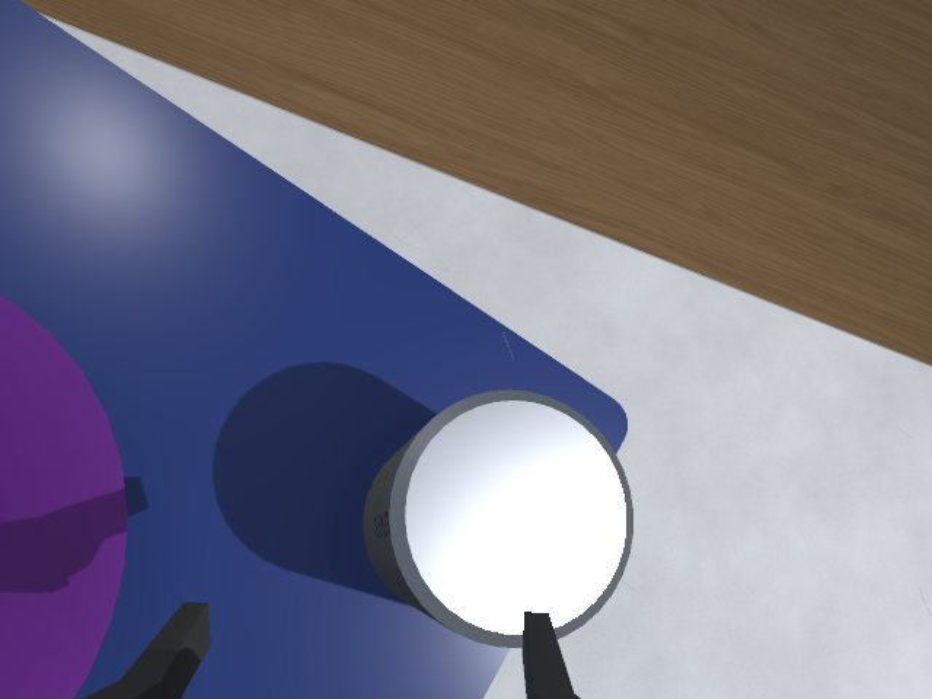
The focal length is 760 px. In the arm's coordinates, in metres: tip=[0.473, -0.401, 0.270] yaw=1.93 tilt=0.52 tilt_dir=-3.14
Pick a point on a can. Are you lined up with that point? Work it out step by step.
Can: at (501, 517)
Spot straight below the gripper: (333, 581)
Gap right in the image ≈ 0.042 m
Gap up in the image ≈ 0.025 m
Image right, in the arm's axes = (cos(yaw), sin(yaw)) = (cos(1.93), sin(1.93)) = (-0.352, 0.936)
Image up, in the arm's axes = (-sin(yaw), cos(yaw)) = (-0.936, -0.352)
Move = gap right * image right + gap up * image up = 0.042 * (-0.352, 0.936) + 0.025 * (-0.936, -0.352) = (-0.038, 0.031) m
Target = tip + move = (0.473, -0.401) + (-0.038, 0.031) = (0.435, -0.370) m
Distance to move = sqrt((-0.038)^2 + 0.031^2) = 0.049 m
Lined up (within 0.02 m)? 0.049 >= 0.02, so no
